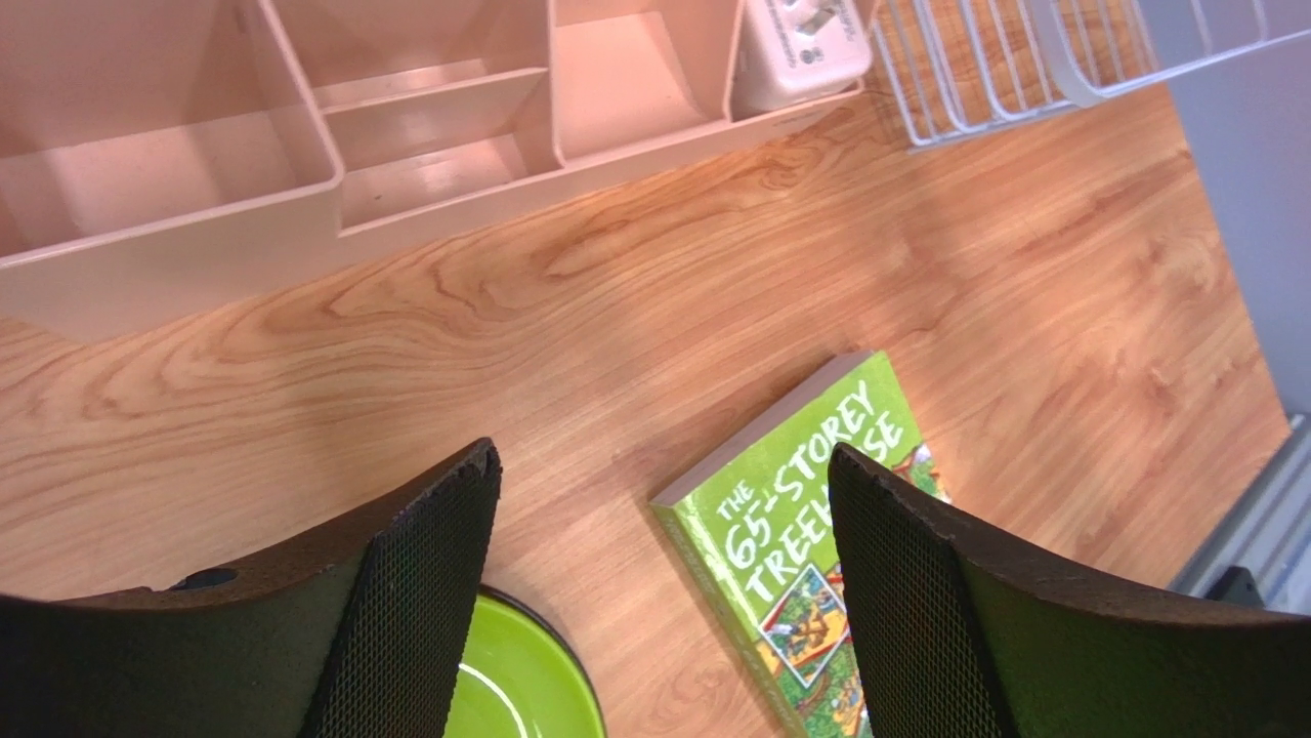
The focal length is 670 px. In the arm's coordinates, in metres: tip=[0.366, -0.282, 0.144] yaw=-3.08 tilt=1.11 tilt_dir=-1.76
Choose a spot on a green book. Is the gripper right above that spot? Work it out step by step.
Green book: at (744, 516)
Going straight down, the gripper lands at: (520, 473)
Offset right in the picture ~ 0.090 m
Offset up in the picture ~ -0.017 m
Picture right, in the arm's axes = (cos(yaw), sin(yaw)) = (cos(-3.08), sin(-3.08)) = (-0.998, -0.062)
Picture up, in the arm's axes = (-sin(yaw), cos(yaw)) = (0.062, -0.998)
Move = offset right * picture right + offset up * picture up = 0.090 * (-0.998, -0.062) + (-0.017) * (0.062, -0.998) = (-0.091, 0.011) m
Target = tip + move = (0.366, -0.282) + (-0.091, 0.011) = (0.275, -0.271) m
Length of the move = sqrt((-0.091)**2 + 0.011**2) = 0.092 m
Lined up (within 0.02 m)? 0.092 >= 0.02, so no
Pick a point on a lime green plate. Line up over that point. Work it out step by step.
Lime green plate: at (525, 698)
Going straight down, the gripper lands at: (520, 473)
Offset right in the picture ~ 0.001 m
Offset up in the picture ~ -0.080 m
Picture right, in the arm's axes = (cos(yaw), sin(yaw)) = (cos(-3.08), sin(-3.08)) = (-0.998, -0.062)
Picture up, in the arm's axes = (-sin(yaw), cos(yaw)) = (0.062, -0.998)
Move = offset right * picture right + offset up * picture up = 0.001 * (-0.998, -0.062) + (-0.080) * (0.062, -0.998) = (-0.006, 0.080) m
Target = tip + move = (0.366, -0.282) + (-0.006, 0.080) = (0.360, -0.202) m
Length of the move = sqrt((-0.006)**2 + 0.080**2) = 0.080 m
Lined up before the move (within 0.02 m)? 0.080 >= 0.02, so no
